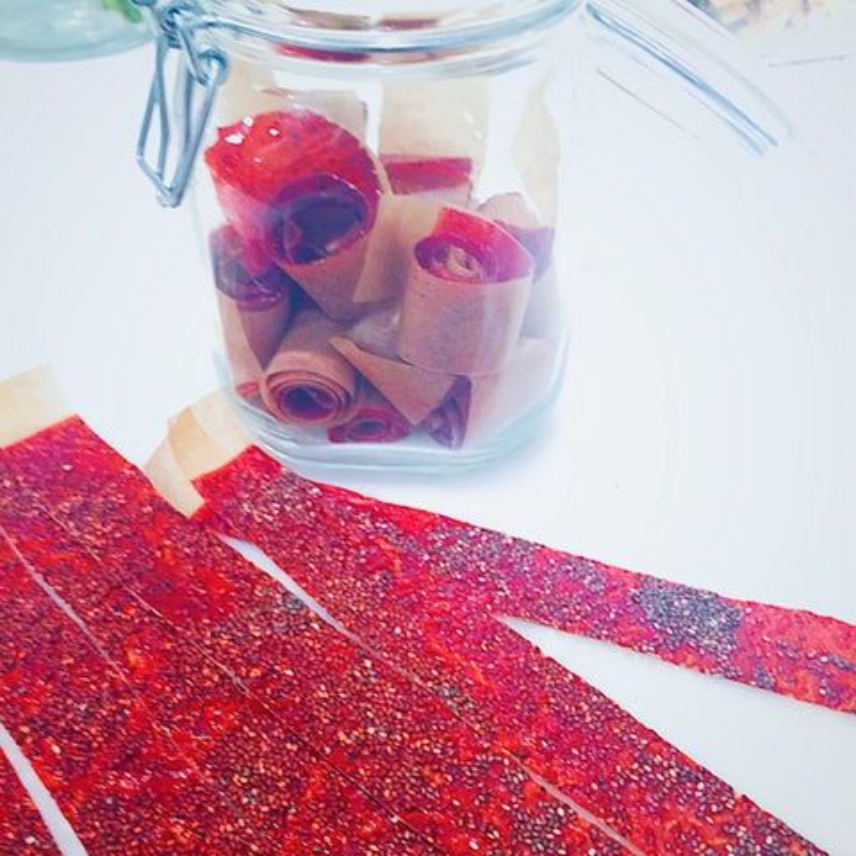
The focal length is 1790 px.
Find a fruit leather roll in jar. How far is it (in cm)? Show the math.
Location: (300, 198)
Edge pixels: (254, 116), (355, 311)
Span in pixels = sqrt((355 - 254)^2 + (311 - 116)^2) = 220 px
Real span: about 5.5 cm
Distance from the camera = focal length * real span / span in pixels = 1790 * 5.5 / 220 = 44.8 cm
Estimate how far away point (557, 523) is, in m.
0.486
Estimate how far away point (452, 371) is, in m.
0.464
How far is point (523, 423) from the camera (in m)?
0.499
